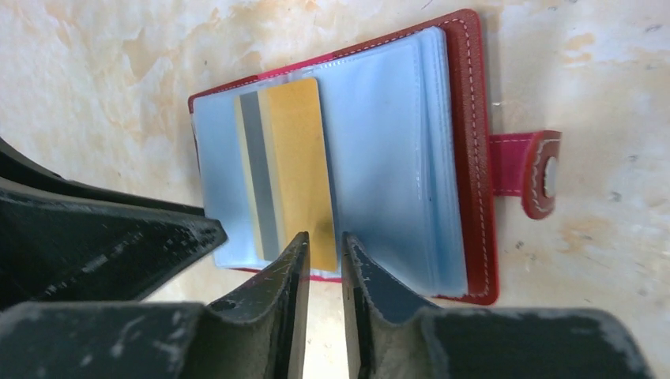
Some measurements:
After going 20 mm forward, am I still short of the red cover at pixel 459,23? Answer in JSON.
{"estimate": true}

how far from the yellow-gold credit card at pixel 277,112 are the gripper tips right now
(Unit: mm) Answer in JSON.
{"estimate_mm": 61}

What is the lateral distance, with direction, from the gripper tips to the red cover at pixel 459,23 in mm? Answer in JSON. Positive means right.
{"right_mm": 46}

